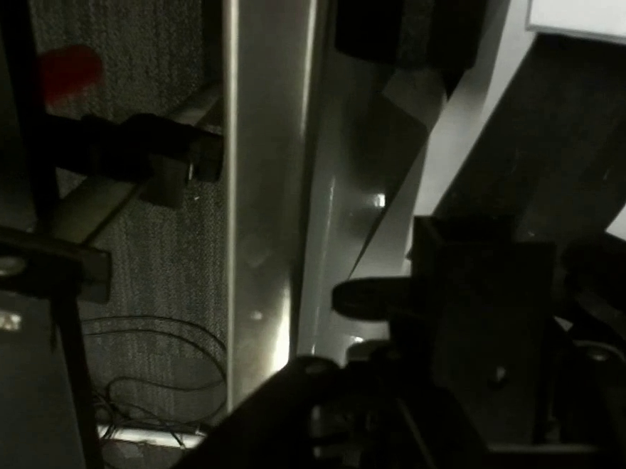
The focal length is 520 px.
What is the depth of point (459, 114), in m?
0.171
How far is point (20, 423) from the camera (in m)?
0.215
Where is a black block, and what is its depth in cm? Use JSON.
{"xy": [493, 306], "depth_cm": 13.4}
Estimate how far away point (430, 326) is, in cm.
13.8
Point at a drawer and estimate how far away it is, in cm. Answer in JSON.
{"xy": [272, 199], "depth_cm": 11.4}
